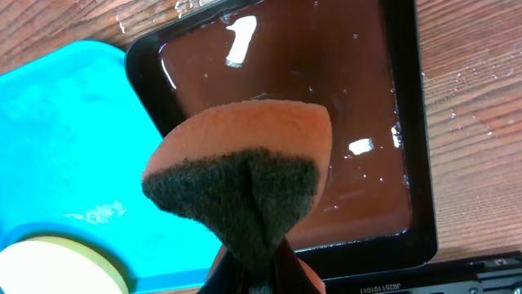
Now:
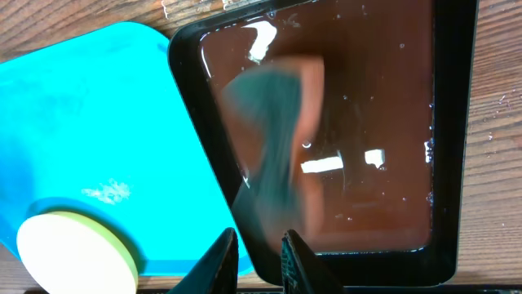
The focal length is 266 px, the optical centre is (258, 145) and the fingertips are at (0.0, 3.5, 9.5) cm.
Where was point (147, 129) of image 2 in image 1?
[119, 146]
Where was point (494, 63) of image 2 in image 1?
[445, 43]
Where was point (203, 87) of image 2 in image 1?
[169, 99]
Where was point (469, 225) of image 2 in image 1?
[447, 202]
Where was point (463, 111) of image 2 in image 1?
[419, 93]
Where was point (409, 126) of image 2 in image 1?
[376, 113]
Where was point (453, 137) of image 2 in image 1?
[415, 119]
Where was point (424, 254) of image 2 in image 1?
[408, 236]
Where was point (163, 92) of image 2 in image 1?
[130, 107]
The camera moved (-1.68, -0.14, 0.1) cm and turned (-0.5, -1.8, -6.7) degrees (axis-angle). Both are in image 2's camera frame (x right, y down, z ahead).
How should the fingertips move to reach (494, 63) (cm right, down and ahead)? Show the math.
In image 1: (445, 43)
Lens distortion: small
Corrected for the turn = (445, 43) rotated by (0.5, 1.8, 6.7) degrees = (470, 62)
Shift in x = 470 - 494 = -24 px
Pixels from centre = 470 - 258 = 212 px
Depth = (focal length * move right - pixels from centre * move ahead) / shift = (266 * (-1.68) - 212 * 0.1) / (-24) = (-446.88 - 21.2) / (-24) = -468.08 / (-24) = 19.5 cm
Right of the camera ~ 17.6 cm
Down from the camera ~ -6.1 cm
Offset = (right, down, depth) - fingertips = (17.6, -6.1, 19.5) - (0.0, 3.5, 9.5) = (17.6, -9.6, 10.0) cm
Between the fingers? no
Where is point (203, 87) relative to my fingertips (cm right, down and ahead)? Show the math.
In image 1: (169, 99)
Lens distortion: small
Corrected for the turn = (169, 99) rotated by (0.5, 1.8, 6.7) degrees = (184, 88)
Shift in x = 184 - 203 = -19 px
Pixels from centre = 184 - 258 = -74 px
Depth = (focal length * move right - pixels from centre * move ahead) / shift = (266 * (-1.68) - (-74) * 0.1) / (-19) = (-446.88 - (-7.4)) / (-19) = -439.48 / (-19) = 23.1 cm
Right of the camera = (x - centre x) * depth / focal length = (203 - 258) * 23.1 / 266 = -4.8 cm
Down from the camera = (y - centre y) * depth / focal length = (87 - 145) * 23.1 / 266 = -5.0 cm
Offset = (right, down, depth) - fingertips = (-4.8, -5.0, 23.1) - (0.0, 3.5, 9.5) = (-4.8, -8.5, 13.6) cm
Between the fingers? no
